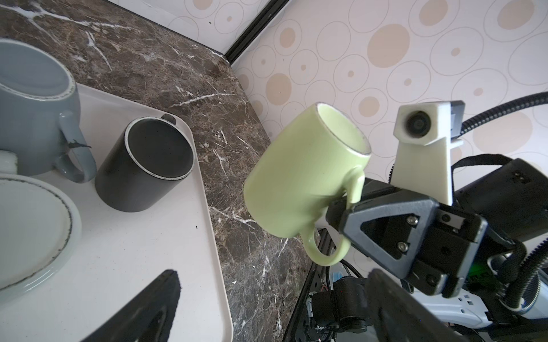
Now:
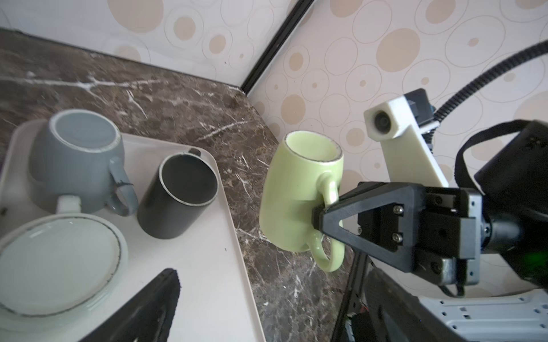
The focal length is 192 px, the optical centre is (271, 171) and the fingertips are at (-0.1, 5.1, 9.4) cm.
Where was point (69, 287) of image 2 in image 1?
[6, 263]
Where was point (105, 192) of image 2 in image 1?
[53, 152]
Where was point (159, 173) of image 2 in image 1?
[125, 138]
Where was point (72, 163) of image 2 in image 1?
[4, 109]
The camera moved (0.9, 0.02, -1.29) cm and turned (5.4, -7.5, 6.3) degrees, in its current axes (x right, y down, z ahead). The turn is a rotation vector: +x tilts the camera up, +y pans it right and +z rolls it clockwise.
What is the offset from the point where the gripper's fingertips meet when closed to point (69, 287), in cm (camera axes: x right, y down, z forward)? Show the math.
In image 1: (6, 263)
Lens distortion: small, but non-square pixels can throw off triangulation
Depth ≈ 14.4 cm
Right of the camera ≈ -15.3 cm
Down from the camera ≈ 8.2 cm
From the fingertips = (right, down, depth) - fingertips = (-15.3, 8.2, 14.4) - (-0.1, 5.1, 9.4) = (-15.2, 3.1, 5.0) cm
Would the fingertips close on that exact spot? no
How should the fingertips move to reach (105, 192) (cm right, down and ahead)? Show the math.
In image 1: (53, 152)
Lens distortion: small
Corrected for the turn = (53, 152) rotated by (-5.4, 7.5, -6.3) degrees = (103, 191)
Parallax in x = 103 - 105 = -2 px, too small to triangulate
Depth ≈ 22.3 cm
Right of the camera ≈ -19.4 cm
Down from the camera ≈ 2.3 cm
From the fingertips = (right, down, depth) - fingertips = (-19.4, 2.3, 22.3) - (-0.1, 5.1, 9.4) = (-19.3, -2.8, 12.9) cm
Would the fingertips close on that exact spot? no
